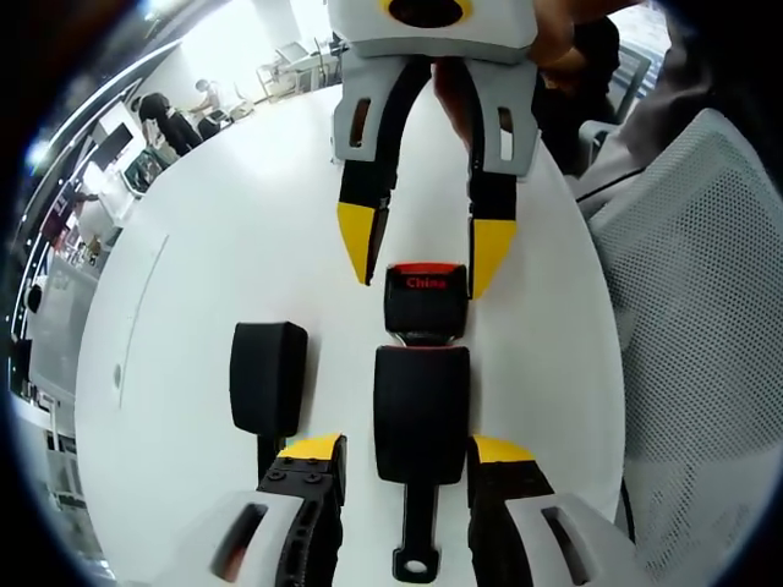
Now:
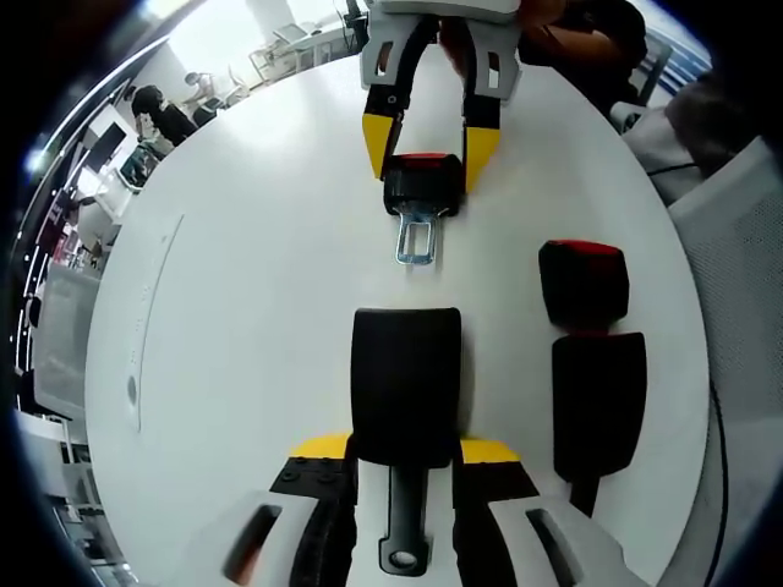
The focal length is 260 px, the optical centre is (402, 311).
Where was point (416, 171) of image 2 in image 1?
moved
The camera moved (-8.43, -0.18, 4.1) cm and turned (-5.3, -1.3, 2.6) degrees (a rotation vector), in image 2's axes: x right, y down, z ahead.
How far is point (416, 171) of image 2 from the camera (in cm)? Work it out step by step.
In image 1: it moved, so can't triangulate
Estimated depth ≈ 14.9 cm
